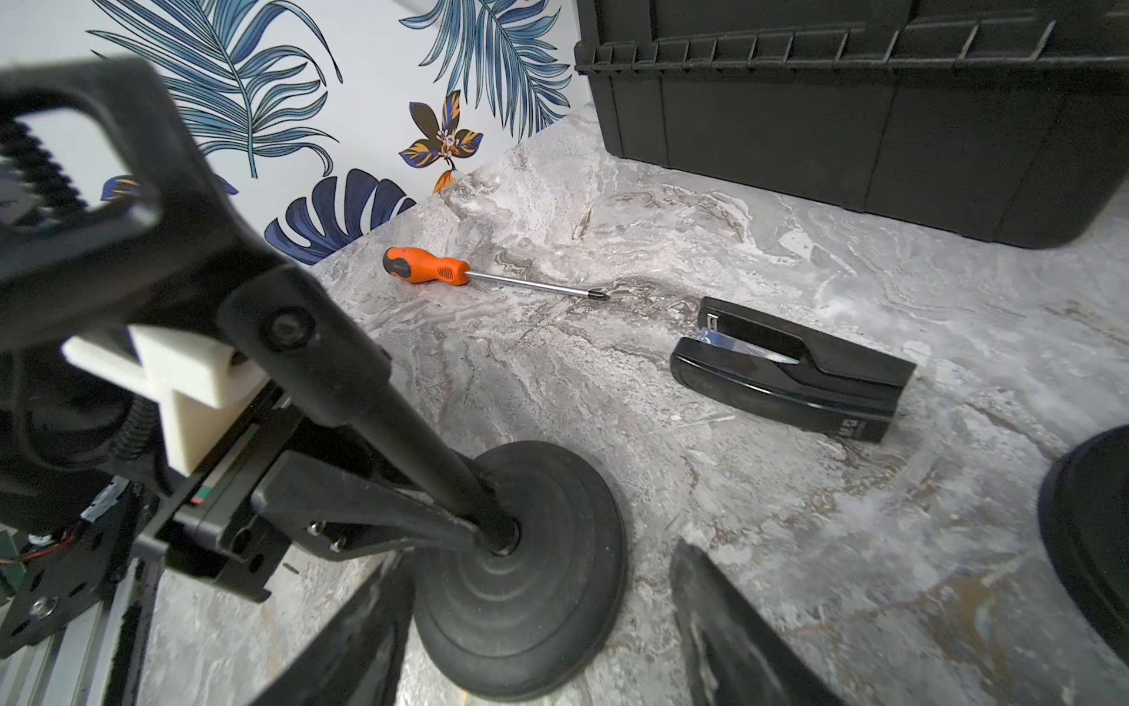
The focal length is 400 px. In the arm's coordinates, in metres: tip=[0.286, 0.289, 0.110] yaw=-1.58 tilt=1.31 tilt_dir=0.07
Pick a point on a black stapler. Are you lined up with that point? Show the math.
Black stapler: pixel (817, 383)
Spot straight below the gripper: (615, 670)
Gap right in the picture ≈ 0.113 m
Gap up in the picture ≈ 0.093 m
Picture right, in the arm's axes = (cos(yaw), sin(yaw)) = (cos(-1.58), sin(-1.58)) = (-0.009, -1.000)
Picture up, in the arm's axes = (-sin(yaw), cos(yaw)) = (1.000, -0.009)
Move = gap right × picture right + gap up × picture up = 0.113 × (-0.009, -1.000) + 0.093 × (1.000, -0.009) = (0.092, -0.114) m
Goal = tip + move = (0.286, 0.289) + (0.092, -0.114) = (0.378, 0.175) m
Length of the move = √(0.092² + (-0.114)²) = 0.146 m
Lined up (within 0.02 m)? 0.146 ≥ 0.02, so no
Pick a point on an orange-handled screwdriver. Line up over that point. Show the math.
Orange-handled screwdriver: pixel (409, 263)
Spot straight below the gripper: (615, 670)
Gap right in the picture ≈ -0.170 m
Gap up in the picture ≈ 0.313 m
Picture right, in the arm's axes = (cos(yaw), sin(yaw)) = (cos(-1.58), sin(-1.58)) = (-0.009, -1.000)
Picture up, in the arm's axes = (-sin(yaw), cos(yaw)) = (1.000, -0.009)
Move = gap right × picture right + gap up × picture up = -0.170 × (-0.009, -1.000) + 0.313 × (1.000, -0.009) = (0.315, 0.167) m
Goal = tip + move = (0.286, 0.289) + (0.315, 0.167) = (0.601, 0.456) m
Length of the move = √(0.315² + 0.167²) = 0.357 m
Lined up already (within 0.02 m)? 0.357 ≥ 0.02, so no
